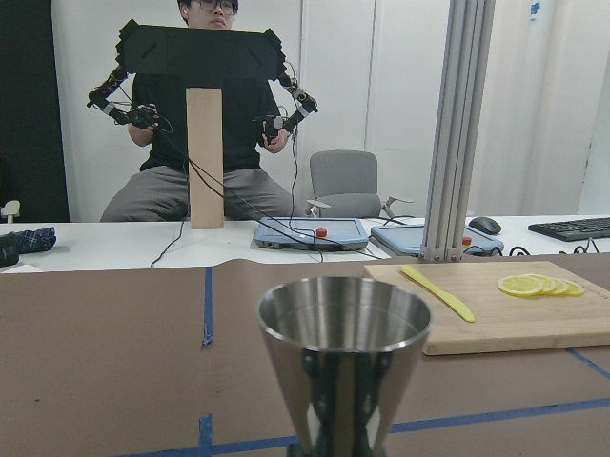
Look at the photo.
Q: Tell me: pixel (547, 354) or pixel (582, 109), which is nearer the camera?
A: pixel (547, 354)
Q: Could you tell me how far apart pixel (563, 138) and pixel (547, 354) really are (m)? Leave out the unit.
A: 2.33
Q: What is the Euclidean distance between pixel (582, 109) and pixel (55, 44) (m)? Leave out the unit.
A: 2.70
